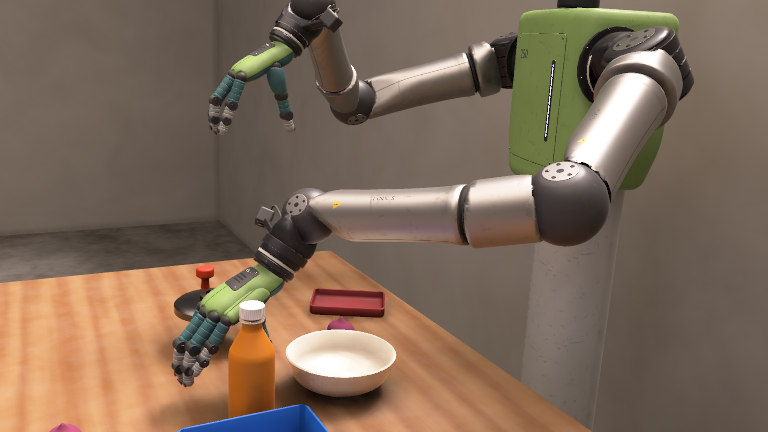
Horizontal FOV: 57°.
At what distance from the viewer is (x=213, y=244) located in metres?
4.33

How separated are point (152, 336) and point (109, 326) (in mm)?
84

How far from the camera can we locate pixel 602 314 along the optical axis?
1305 mm

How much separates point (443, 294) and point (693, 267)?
3.305 feet

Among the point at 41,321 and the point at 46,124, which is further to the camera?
the point at 46,124

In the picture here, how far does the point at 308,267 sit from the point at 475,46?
1.853ft

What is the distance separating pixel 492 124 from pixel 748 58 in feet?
2.68

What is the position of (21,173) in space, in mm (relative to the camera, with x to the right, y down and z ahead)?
(-2180, -256, 4255)

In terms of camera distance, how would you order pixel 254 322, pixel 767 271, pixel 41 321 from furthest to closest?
pixel 767 271, pixel 41 321, pixel 254 322

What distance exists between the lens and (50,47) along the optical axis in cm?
416.9

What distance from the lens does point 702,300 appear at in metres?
1.48

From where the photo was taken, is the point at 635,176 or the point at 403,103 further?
the point at 403,103

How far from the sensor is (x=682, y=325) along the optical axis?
152.9 centimetres

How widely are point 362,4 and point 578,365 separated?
1874mm

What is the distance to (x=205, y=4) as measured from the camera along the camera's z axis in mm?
4521

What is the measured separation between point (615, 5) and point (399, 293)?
4.490 ft

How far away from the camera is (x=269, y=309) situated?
4.039ft

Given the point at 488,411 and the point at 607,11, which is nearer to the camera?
the point at 488,411

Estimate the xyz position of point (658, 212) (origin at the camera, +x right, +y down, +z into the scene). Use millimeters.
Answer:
(607, -8, 1565)

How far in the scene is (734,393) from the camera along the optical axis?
1428 millimetres

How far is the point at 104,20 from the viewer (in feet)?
14.01

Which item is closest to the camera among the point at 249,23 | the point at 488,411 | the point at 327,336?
the point at 488,411

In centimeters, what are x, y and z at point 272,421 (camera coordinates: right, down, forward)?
(-12.7, 23.4, 80.7)
